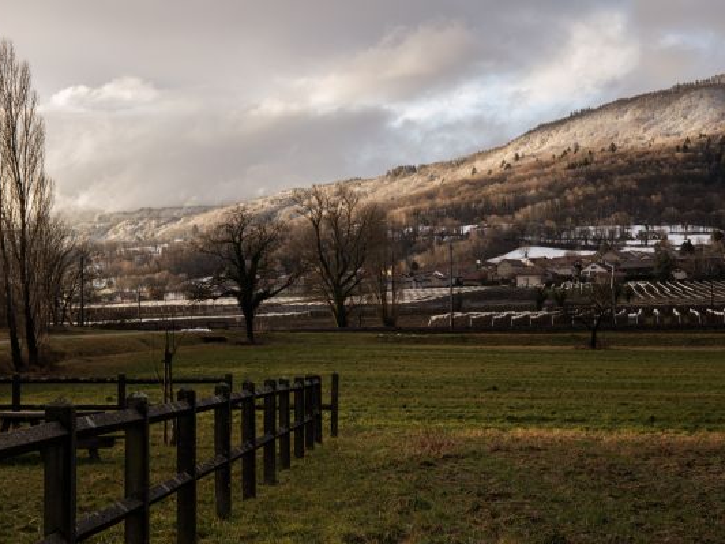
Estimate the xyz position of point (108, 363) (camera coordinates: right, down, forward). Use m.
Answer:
(-12.84, 4.61, 43.35)

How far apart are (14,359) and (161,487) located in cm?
3452

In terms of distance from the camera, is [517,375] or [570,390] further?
[517,375]

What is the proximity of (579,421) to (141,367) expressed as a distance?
984 inches

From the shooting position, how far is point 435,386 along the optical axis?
30.3 metres

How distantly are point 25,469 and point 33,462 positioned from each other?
744mm

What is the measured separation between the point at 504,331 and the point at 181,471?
5805cm

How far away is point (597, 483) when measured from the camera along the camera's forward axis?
445 inches

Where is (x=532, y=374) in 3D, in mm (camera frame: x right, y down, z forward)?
(7066, 4258, 36011)

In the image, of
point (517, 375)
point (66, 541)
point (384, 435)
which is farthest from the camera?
point (517, 375)

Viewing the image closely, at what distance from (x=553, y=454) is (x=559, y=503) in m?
4.20

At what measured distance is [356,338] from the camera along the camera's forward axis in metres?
62.9

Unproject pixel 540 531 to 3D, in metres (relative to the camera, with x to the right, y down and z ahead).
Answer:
(1.77, 2.57, 8.60)

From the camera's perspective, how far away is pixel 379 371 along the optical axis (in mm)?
37264

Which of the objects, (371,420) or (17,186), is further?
(17,186)

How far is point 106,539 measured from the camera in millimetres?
8177

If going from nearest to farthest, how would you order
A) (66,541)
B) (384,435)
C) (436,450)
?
1. (66,541)
2. (436,450)
3. (384,435)

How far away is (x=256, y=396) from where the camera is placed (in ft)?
33.5

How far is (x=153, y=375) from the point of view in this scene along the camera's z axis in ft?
115

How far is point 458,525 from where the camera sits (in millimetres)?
8765

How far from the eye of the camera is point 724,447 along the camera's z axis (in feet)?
47.8

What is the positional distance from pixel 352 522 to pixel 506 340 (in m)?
52.5

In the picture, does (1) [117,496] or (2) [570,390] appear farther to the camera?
(2) [570,390]
